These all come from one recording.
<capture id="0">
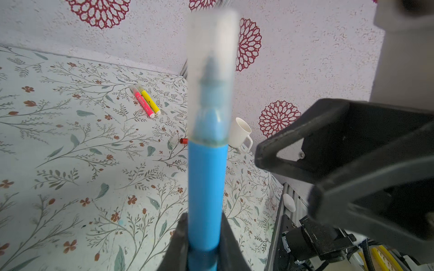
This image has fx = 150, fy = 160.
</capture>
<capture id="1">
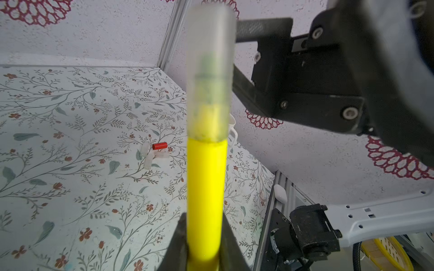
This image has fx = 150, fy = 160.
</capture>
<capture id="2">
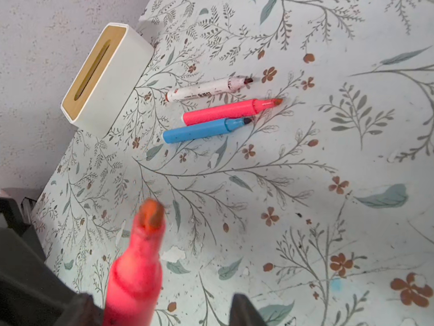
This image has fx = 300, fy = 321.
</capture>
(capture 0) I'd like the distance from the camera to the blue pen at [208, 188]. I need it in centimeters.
5.7 centimeters
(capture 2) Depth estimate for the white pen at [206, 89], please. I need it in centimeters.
34.0 centimeters
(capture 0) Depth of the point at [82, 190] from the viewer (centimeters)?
24.4 centimeters
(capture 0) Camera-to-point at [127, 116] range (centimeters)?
40.3 centimeters
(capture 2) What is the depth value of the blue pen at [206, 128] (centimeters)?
31.7 centimeters
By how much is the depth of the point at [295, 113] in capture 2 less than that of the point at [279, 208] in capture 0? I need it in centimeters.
24.8 centimeters
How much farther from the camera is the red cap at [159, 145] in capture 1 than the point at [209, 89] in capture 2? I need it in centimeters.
7.4 centimeters
